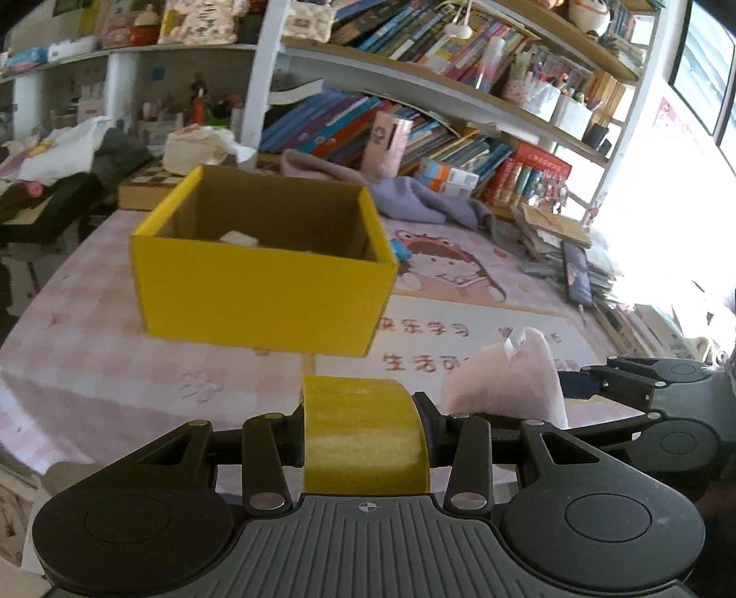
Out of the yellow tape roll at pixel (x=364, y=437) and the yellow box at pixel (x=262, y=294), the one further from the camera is the yellow box.
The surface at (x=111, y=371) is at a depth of 10 inches.
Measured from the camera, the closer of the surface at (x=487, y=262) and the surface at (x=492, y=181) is the surface at (x=487, y=262).
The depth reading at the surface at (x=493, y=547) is 2 inches.
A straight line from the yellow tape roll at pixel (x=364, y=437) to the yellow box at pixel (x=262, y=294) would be 9 inches long.
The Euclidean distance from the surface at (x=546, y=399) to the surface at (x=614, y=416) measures 14 inches.
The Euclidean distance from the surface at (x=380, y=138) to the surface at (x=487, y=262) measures 14 inches.
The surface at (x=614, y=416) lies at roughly 16 inches from the camera.
